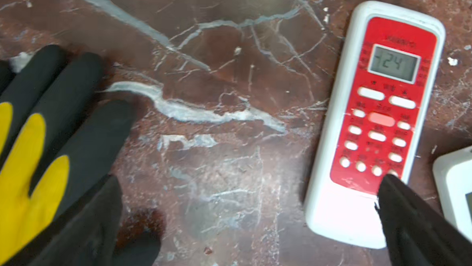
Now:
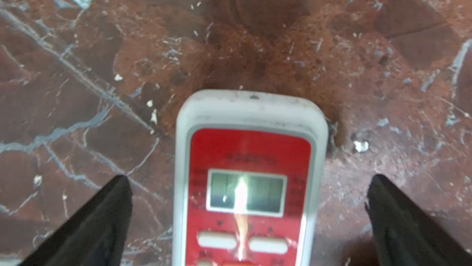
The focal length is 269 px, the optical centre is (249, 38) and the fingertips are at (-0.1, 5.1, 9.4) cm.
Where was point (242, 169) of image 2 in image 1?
[394, 47]
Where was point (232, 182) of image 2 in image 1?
[386, 55]
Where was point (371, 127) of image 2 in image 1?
[460, 49]
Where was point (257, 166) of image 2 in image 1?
[403, 47]
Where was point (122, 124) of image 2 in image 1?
[305, 20]
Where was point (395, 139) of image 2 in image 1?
out of view
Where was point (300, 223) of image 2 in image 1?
[423, 91]
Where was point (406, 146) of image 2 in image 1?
out of view
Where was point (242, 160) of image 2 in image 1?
[395, 41]
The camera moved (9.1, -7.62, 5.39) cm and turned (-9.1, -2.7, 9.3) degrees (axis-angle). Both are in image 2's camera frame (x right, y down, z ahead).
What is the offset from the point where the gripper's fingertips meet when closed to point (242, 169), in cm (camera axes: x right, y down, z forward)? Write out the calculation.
Match in image 1: (394, 47)
Lens distortion: small
Without the rotation = (394, 47) rotated by (9.1, 2.7, -9.3) degrees = (409, -22)
Parallax in y = -22 − 169 = -191 px
Pixels from centre = -22 − 38 = -60 px
Depth = (focal length × move down − pixels from centre × move ahead) / parallax = (269 × (-7.62) − (-60) × 5.39) / (-191) = (-2049.78 − (-323.4)) / (-191) = -1726.38 / (-191) = 9.0 cm
Right of the camera ≈ -0.2 cm
Down from the camera ≈ 4.1 cm
Offset = (right, down, depth) − fingertips = (-0.2, 4.1, 9.0) − (-0.1, 5.1, 9.4) = (-0.1, -1.0, -0.4) cm
Between the fingers? maybe
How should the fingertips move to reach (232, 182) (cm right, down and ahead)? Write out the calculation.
Match in image 1: (386, 55)
Lens distortion: small
Without the rotation = (386, 55) rotated by (9.1, 2.7, -9.3) degrees = (401, -12)
Parallax in y = -12 − 182 = -194 px
Pixels from centre = -12 − 38 = -50 px
Depth = (focal length × move down − pixels from centre × move ahead) / parallax = (269 × (-7.62) − (-50) × 5.39) / (-194) = (-2049.78 − (-269.5)) / (-194) = -1780.28 / (-194) = 9.2 cm
Right of the camera ≈ -0.6 cm
Down from the camera ≈ 4.6 cm
Offset = (right, down, depth) − fingertips = (-0.6, 4.6, 9.2) − (-0.1, 5.1, 9.4) = (-0.5, -0.5, -0.2) cm
Between the fingers? yes
